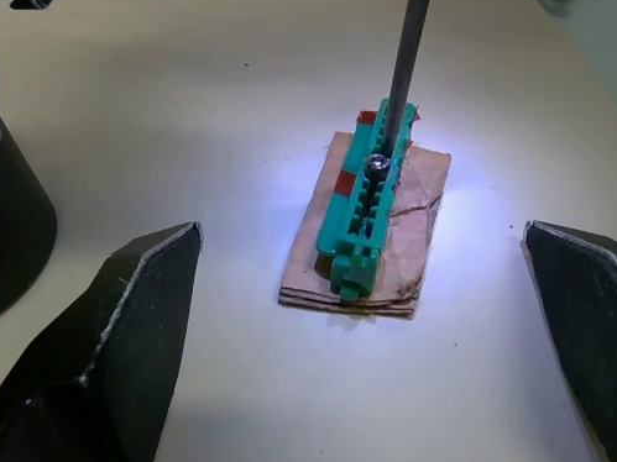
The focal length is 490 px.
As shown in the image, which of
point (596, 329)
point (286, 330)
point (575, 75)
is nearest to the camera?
point (596, 329)

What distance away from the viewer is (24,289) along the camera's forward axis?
10.3 cm

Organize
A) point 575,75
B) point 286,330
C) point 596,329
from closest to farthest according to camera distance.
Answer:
point 596,329 < point 286,330 < point 575,75

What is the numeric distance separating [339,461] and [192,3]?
6.55 inches

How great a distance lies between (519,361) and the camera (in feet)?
0.308

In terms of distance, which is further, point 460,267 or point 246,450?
point 460,267

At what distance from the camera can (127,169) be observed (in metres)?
0.125

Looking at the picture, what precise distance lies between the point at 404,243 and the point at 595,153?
6.7 cm

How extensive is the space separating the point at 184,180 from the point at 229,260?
2.7 cm

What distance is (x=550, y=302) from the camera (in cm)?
9.5

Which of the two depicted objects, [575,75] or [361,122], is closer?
[361,122]

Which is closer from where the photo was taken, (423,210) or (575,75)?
(423,210)

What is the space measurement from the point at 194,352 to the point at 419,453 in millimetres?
45

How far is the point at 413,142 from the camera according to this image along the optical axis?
5.20 inches

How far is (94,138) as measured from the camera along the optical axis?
132 mm

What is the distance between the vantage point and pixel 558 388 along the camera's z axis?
9.0cm

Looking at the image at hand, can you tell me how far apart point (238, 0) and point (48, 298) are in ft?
0.436

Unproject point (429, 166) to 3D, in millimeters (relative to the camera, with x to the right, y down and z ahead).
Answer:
(31, -17, 123)

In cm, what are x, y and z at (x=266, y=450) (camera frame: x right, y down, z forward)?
(-0.7, 3.8, 8.5)

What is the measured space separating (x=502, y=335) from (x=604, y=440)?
1.03 inches

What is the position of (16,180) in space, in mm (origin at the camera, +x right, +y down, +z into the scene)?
(-57, -10, 96)

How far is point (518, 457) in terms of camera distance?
0.083 metres

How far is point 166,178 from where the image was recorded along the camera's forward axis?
12.4 centimetres
